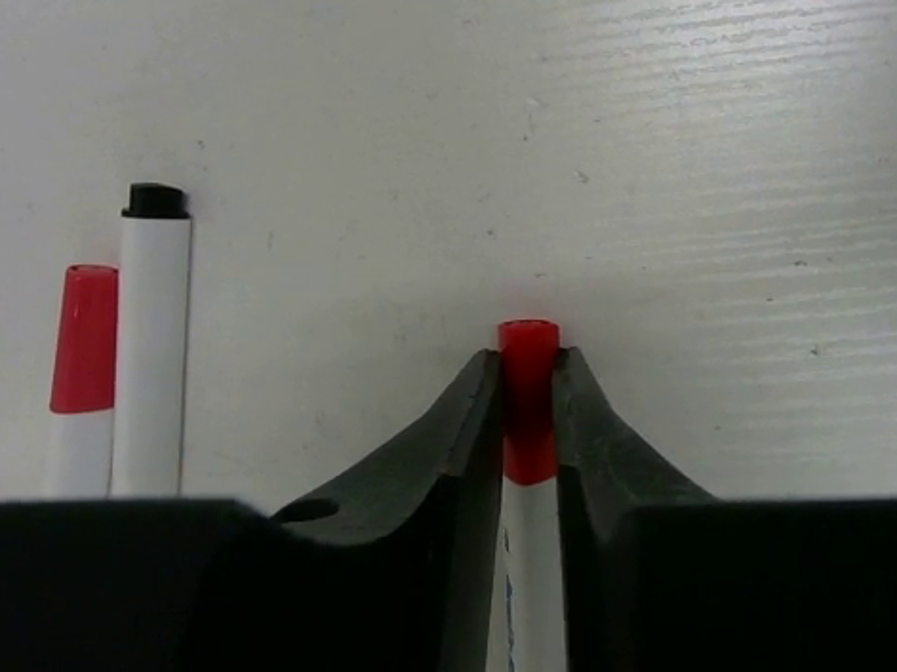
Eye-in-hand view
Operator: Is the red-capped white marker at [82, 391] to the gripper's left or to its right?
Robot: Left!
